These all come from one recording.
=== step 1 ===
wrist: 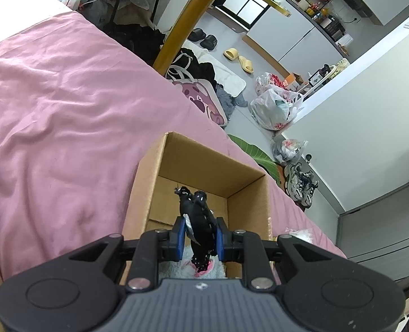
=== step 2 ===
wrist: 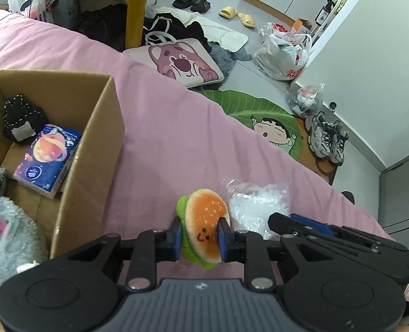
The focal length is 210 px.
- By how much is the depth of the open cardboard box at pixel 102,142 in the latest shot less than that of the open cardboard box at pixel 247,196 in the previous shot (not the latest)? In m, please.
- 0.158 metres.
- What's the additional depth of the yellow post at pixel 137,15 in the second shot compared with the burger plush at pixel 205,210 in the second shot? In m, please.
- 0.493 metres.
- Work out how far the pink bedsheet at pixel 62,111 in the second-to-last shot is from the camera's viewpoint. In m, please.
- 0.251 metres.
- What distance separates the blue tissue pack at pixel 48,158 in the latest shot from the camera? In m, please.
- 0.156 metres.
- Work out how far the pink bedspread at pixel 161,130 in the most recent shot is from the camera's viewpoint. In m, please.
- 0.227 metres.
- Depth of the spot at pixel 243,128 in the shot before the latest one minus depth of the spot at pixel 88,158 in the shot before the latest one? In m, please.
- 0.976 metres.
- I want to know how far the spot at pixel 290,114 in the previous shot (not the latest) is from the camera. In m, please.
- 1.240 metres.
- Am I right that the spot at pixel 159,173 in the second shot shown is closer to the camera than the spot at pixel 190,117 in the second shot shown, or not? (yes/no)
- Yes.
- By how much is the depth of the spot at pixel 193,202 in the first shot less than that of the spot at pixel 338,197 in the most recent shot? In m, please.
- 0.121 metres.
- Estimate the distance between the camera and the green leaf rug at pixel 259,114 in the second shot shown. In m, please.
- 0.924 metres.
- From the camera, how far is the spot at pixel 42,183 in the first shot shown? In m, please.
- 0.203 metres.
